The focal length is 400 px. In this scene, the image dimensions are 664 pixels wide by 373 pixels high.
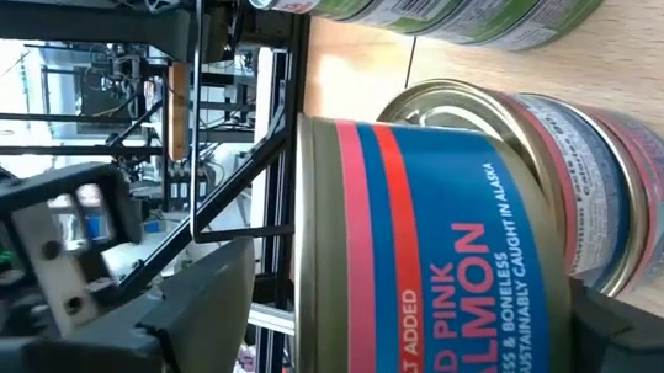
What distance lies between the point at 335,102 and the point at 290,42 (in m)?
0.109

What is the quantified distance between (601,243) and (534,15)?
9.8 centimetres

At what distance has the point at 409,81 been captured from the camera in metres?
0.340

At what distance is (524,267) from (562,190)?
48 millimetres

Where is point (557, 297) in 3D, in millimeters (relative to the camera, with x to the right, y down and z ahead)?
(39, 19, 70)

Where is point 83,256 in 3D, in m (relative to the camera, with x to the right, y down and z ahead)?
(-0.081, 0.023, 0.129)

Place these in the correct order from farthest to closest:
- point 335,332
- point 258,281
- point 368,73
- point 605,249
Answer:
point 258,281
point 368,73
point 605,249
point 335,332

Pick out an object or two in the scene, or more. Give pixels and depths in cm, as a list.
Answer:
- like can (604, 192): 11.6 cm
- salmon can (431, 272): 6.6 cm

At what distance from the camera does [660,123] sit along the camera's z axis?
14.8 cm

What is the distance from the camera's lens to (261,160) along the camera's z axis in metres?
0.552

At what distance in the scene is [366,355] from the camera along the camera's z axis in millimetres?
63

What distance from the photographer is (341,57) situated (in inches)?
17.10

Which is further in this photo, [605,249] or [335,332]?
[605,249]

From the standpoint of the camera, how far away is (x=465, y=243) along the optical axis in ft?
0.228

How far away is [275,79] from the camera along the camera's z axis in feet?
1.843

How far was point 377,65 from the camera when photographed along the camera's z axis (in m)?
0.378

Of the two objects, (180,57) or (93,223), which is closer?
(93,223)

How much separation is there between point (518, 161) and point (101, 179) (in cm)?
12.9
